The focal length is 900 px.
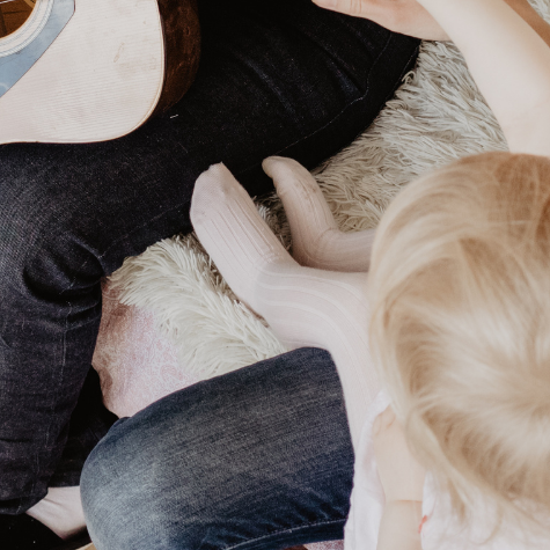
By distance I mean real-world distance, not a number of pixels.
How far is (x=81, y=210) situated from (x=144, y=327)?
0.69 feet

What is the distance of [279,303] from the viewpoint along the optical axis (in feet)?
3.30

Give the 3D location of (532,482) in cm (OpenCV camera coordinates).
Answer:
(16, 12, 56)

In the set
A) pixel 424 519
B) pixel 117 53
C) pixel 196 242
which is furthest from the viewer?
pixel 196 242

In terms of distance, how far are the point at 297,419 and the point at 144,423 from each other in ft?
0.56

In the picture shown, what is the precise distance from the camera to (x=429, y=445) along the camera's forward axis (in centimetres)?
59

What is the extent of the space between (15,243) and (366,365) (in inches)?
15.6

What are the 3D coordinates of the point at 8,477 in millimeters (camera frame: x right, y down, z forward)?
(-319, 239, 1121)

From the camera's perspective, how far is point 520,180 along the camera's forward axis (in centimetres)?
57

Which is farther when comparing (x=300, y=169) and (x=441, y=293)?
(x=300, y=169)

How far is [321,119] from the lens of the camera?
1.06 metres

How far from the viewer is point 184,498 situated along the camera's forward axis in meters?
0.95

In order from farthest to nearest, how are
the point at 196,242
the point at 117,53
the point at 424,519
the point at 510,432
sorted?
the point at 196,242
the point at 117,53
the point at 424,519
the point at 510,432

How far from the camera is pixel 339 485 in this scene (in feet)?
3.13

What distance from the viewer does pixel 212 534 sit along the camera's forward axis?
0.96m

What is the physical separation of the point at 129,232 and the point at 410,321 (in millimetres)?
520

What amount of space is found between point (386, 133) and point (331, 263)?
0.63 ft

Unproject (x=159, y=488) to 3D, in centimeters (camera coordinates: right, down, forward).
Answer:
(-12, 22, 96)

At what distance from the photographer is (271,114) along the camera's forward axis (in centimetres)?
103

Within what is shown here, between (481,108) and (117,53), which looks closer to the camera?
(117,53)

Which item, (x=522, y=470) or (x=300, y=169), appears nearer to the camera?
(x=522, y=470)

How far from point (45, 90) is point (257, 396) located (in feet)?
1.28

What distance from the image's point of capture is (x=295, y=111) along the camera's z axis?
3.41 feet
